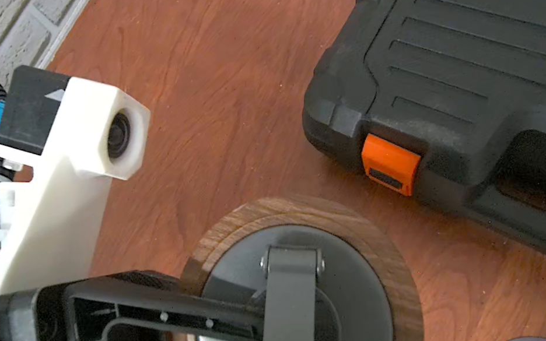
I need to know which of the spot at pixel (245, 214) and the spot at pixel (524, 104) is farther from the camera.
the spot at pixel (524, 104)
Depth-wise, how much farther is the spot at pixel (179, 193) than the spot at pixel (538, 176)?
approx. 0.119 m
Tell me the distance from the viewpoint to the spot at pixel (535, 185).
approx. 0.254 m
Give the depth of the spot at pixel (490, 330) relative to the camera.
approx. 0.253 m
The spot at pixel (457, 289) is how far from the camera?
approx. 0.268 m
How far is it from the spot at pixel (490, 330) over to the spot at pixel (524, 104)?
approx. 0.137 m
